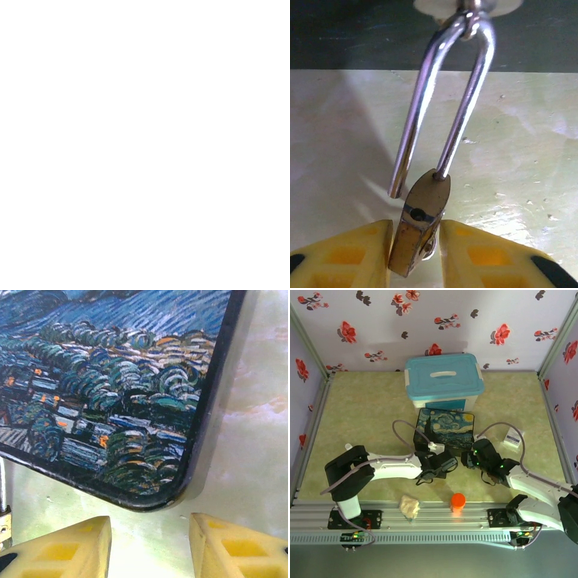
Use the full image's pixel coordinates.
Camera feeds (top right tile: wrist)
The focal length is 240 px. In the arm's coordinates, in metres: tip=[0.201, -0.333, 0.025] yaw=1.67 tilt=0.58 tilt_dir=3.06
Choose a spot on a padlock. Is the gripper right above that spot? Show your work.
Padlock: pixel (422, 209)
Where the gripper would land: (416, 216)
Offset right in the image ~ 0.000 m
Offset up in the image ~ 0.008 m
Image right, in the arm's axes = (cos(yaw), sin(yaw)) = (cos(1.67), sin(1.67)) = (-0.099, 0.995)
Image up, in the arm's axes = (-sin(yaw), cos(yaw)) = (-0.995, -0.099)
Move = offset right * image right + offset up * image up = 0.000 * (-0.099, 0.995) + 0.008 * (-0.995, -0.099) = (-0.008, -0.001) m
New position = tip + move = (0.201, -0.333) + (-0.008, -0.001) = (0.193, -0.334) m
Distance to move = sqrt((-0.008)**2 + (-0.001)**2) = 0.008 m
Lined up (within 0.02 m)? 0.008 < 0.02, so yes
